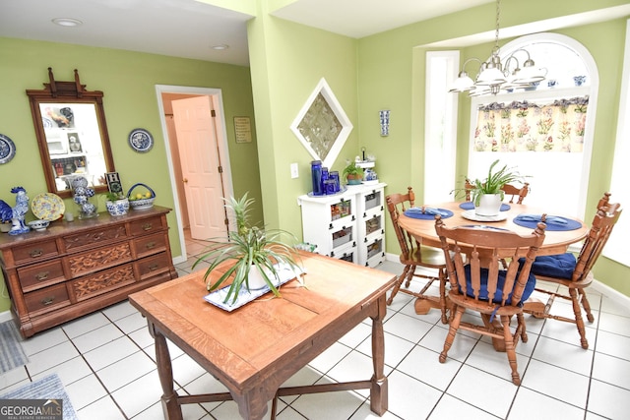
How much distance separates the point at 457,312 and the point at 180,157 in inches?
168

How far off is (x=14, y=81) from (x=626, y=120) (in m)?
5.02

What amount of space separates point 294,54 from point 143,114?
187cm

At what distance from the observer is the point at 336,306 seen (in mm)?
1368

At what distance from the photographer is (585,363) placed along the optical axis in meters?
2.03

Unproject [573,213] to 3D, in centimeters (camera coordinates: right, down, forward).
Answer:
(239, 4, 304)

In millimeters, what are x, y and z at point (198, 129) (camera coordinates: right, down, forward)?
(-1582, -1095, 4469)

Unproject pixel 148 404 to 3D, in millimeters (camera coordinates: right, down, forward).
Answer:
(-970, 1134, 1916)

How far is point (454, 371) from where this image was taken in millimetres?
2033

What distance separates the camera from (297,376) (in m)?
2.06

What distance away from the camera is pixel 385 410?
1.76 m

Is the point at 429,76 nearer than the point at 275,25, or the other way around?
the point at 275,25

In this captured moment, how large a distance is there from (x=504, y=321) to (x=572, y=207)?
1.81 meters

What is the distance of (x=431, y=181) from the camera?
3.70m

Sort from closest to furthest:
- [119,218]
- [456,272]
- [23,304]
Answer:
1. [456,272]
2. [23,304]
3. [119,218]

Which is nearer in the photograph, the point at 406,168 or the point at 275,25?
the point at 275,25

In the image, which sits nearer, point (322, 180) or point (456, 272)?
point (456, 272)

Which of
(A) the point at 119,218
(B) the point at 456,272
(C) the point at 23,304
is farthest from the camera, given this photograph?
(A) the point at 119,218

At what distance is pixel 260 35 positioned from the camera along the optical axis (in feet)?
8.80

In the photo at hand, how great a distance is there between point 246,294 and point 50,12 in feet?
8.25

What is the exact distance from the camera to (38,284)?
262 centimetres

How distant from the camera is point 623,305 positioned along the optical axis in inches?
103

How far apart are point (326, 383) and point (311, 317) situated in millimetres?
929
